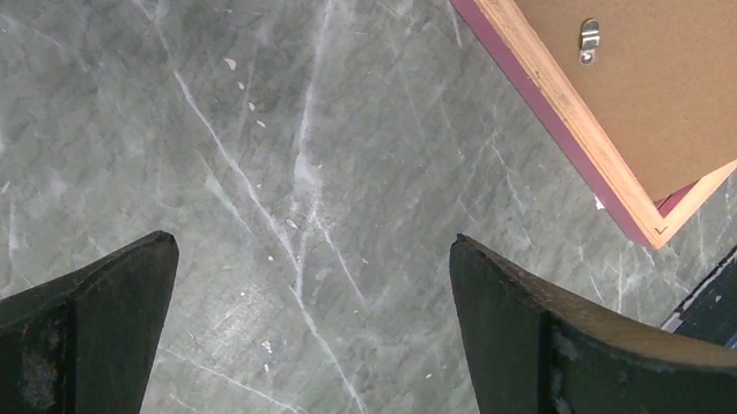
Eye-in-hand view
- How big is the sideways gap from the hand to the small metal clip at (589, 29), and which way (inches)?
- Just about 5.4 inches to the right.
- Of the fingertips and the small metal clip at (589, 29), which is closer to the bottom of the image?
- The fingertips are nearer the bottom of the image than the small metal clip at (589, 29).
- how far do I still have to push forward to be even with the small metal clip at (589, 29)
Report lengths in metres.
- Estimated 0.142 metres.
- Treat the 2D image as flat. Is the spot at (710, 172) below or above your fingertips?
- The spot at (710, 172) appears above the fingertips in the 2D image.
